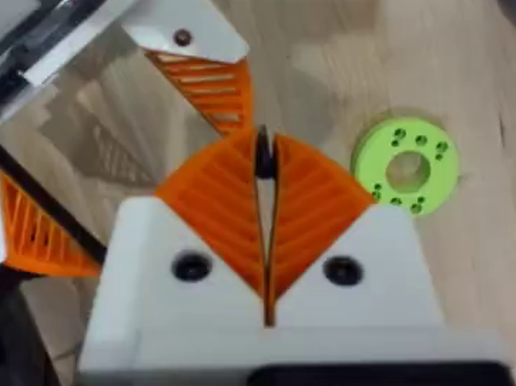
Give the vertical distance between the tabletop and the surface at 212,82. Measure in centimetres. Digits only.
16.9
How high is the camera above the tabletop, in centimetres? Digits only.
43.1
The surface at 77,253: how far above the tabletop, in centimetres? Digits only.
17.8
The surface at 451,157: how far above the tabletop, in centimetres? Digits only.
2.0
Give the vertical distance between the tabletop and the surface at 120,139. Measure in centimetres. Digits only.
0.0
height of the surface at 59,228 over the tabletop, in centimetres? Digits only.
17.7
